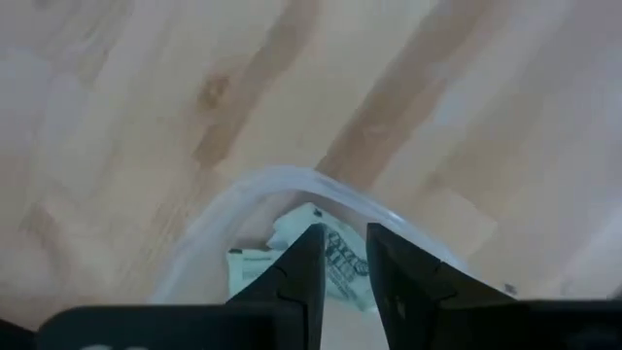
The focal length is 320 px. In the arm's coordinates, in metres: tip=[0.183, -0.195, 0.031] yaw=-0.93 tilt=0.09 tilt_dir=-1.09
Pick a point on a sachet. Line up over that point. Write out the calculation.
Sachet: at (334, 242)
Where the gripper would land: (329, 193)
Offset right in the picture ≈ 0.002 m
Offset up in the picture ≈ -0.020 m
Picture right, in the arm's axes = (cos(yaw), sin(yaw)) = (cos(-0.93), sin(-0.93)) = (0.598, -0.802)
Picture up, in the arm's axes = (-sin(yaw), cos(yaw)) = (0.802, 0.598)
Move = offset right * picture right + offset up * picture up = 0.002 * (0.598, -0.802) + (-0.020) * (0.802, 0.598) = (-0.015, -0.014) m
New position = tip + move = (0.183, -0.195) + (-0.015, -0.014) = (0.168, -0.209) m
Distance to move = sqrt((-0.015)^2 + (-0.014)^2) = 0.021 m
Already lined up (within 0.02 m)? 0.021 >= 0.02, so no
